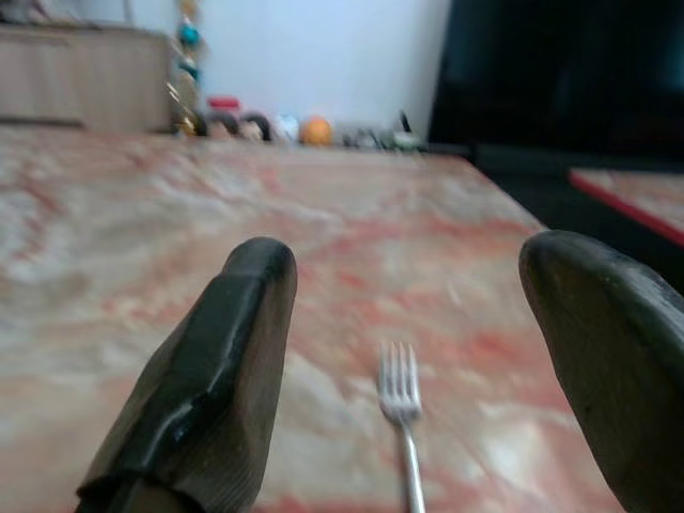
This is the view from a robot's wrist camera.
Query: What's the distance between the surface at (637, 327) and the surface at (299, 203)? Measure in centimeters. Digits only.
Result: 47.0
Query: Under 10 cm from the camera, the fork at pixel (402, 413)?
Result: no
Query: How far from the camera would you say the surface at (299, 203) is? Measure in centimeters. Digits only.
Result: 51.9
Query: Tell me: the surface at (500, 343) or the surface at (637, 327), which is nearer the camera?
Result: surface at (637, 327)
